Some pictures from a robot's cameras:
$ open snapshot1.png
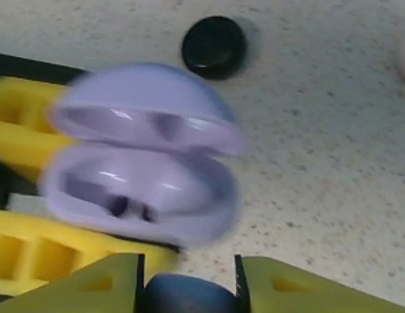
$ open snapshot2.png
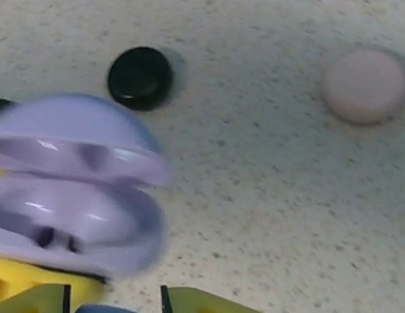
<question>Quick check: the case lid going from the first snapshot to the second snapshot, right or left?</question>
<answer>left</answer>
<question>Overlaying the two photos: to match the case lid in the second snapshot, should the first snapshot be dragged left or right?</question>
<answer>left</answer>
